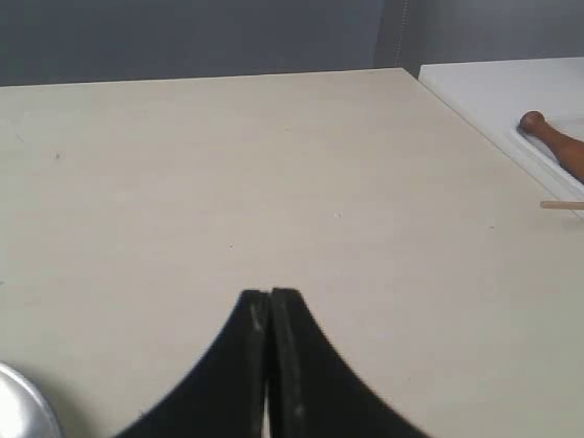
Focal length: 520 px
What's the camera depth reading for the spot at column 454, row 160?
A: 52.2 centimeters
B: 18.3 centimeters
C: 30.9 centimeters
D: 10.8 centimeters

A

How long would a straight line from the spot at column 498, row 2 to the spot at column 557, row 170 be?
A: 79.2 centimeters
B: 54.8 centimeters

B

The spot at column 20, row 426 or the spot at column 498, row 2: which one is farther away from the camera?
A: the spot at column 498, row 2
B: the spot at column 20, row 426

A

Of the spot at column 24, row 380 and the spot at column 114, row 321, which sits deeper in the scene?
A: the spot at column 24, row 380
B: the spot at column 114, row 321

B

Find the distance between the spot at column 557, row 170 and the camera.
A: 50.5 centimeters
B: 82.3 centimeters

A

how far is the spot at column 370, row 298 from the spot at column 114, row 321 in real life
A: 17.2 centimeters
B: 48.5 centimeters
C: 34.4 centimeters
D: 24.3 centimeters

A

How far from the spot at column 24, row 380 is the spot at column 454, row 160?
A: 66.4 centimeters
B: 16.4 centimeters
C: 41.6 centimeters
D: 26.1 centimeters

C

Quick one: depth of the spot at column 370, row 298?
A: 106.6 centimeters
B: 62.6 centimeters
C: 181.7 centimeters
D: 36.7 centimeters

D

